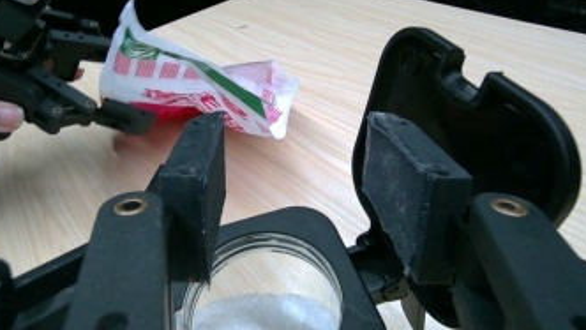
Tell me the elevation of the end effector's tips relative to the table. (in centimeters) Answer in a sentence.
I'd estimate 14.1 cm.
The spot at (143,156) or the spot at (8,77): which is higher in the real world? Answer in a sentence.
The spot at (8,77) is higher.
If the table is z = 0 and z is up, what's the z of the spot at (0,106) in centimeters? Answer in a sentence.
Its height is 9.8 cm.
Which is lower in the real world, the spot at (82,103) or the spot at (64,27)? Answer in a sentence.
The spot at (82,103) is lower.
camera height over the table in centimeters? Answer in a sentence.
It's 21.3 cm up.
